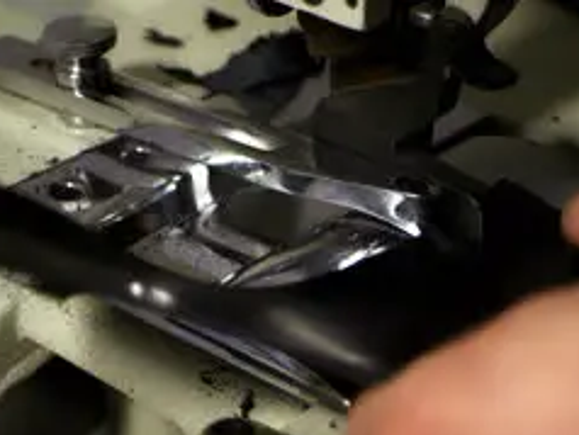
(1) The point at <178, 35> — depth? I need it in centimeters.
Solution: Approximately 61.5 cm.
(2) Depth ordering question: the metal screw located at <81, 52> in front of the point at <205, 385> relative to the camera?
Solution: no
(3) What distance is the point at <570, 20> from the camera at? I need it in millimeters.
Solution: Close to 621 mm.
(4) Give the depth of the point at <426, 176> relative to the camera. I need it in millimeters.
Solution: About 512 mm.
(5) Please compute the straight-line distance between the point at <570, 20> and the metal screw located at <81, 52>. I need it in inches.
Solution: That's roughly 4.9 in.
